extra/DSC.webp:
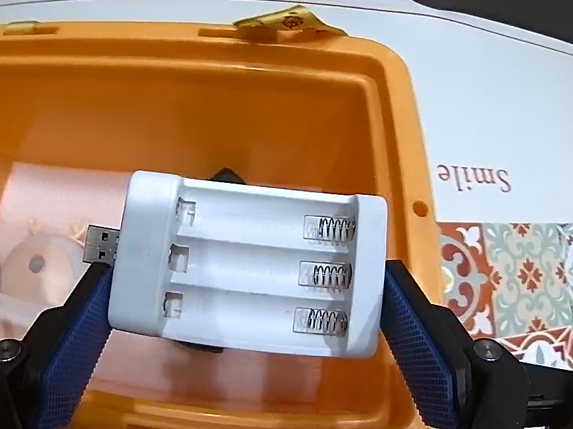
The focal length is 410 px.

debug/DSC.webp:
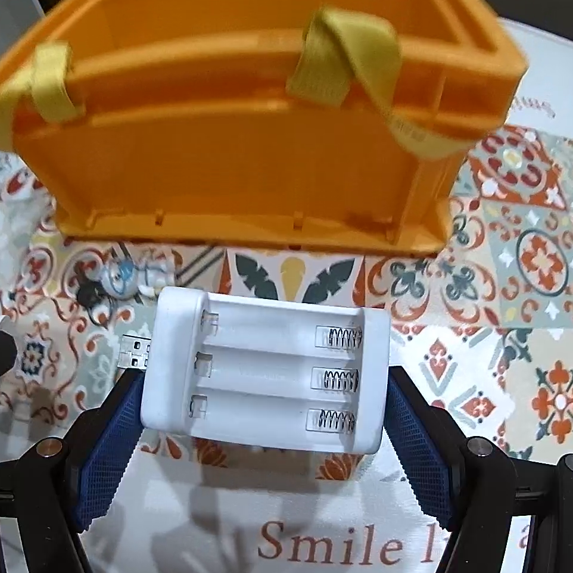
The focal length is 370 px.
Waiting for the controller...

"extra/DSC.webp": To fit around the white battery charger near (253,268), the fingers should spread 47 millimeters.
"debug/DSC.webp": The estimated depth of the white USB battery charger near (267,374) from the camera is 110 millimeters.
